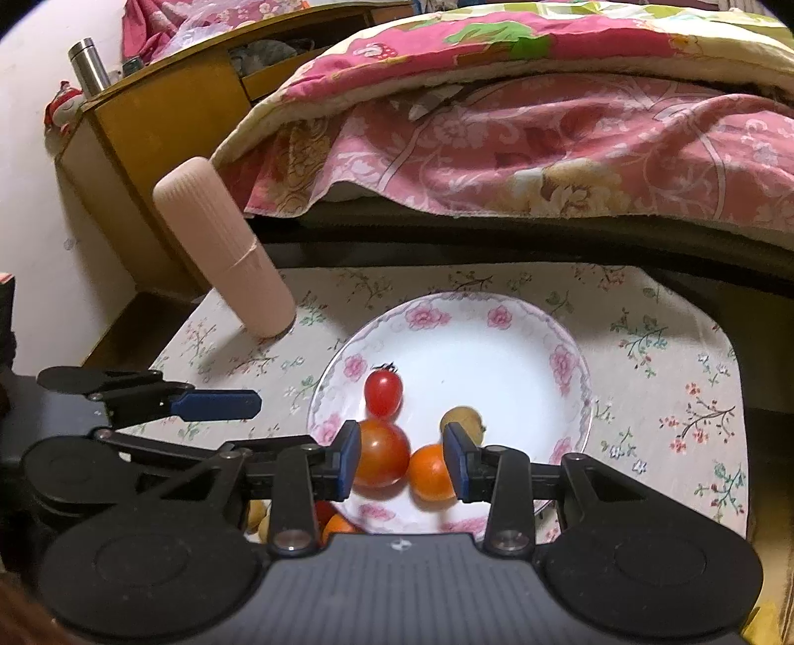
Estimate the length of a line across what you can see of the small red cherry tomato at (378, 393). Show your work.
Physical span ≈ 2.7 cm
Endpoints: (363, 393), (403, 393)
Apparent span = 403 - 363 = 40 px
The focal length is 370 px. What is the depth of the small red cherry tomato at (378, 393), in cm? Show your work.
Depth = focal length · physical span / apparent span = 370 · 2.7 / 40 = 25.0 cm
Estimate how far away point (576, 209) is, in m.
0.204
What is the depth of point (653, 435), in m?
0.190
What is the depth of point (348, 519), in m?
0.188
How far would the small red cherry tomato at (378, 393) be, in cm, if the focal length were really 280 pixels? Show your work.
Depth = focal length · physical span / apparent span = 280 · 2.7 / 40 = 18.9 cm
